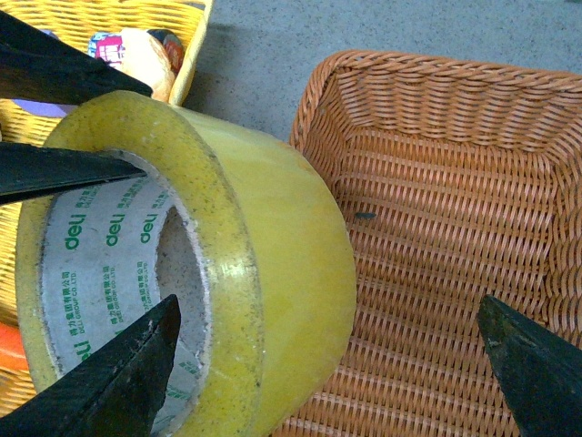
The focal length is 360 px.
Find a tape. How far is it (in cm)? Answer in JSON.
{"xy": [231, 227], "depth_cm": 8.3}
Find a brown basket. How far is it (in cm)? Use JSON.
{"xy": [447, 159], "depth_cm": 30.3}
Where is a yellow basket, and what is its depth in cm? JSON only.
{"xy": [74, 20], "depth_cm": 38.1}
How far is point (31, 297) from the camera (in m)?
0.124
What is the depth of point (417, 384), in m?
0.254
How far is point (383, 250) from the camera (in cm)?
28.7
